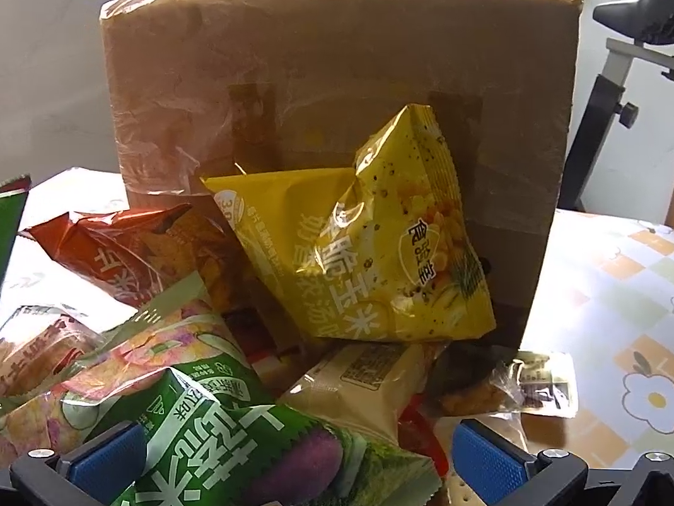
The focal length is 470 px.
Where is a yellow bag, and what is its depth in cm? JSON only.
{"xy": [372, 245], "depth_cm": 19.2}
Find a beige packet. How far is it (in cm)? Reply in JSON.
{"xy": [359, 384], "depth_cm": 20.0}
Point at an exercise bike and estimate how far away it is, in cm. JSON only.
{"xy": [617, 66], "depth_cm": 67.1}
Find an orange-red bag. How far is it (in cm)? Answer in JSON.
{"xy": [132, 258], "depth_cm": 24.2}
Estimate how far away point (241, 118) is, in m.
0.255
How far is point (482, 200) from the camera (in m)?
0.233
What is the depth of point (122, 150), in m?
0.304
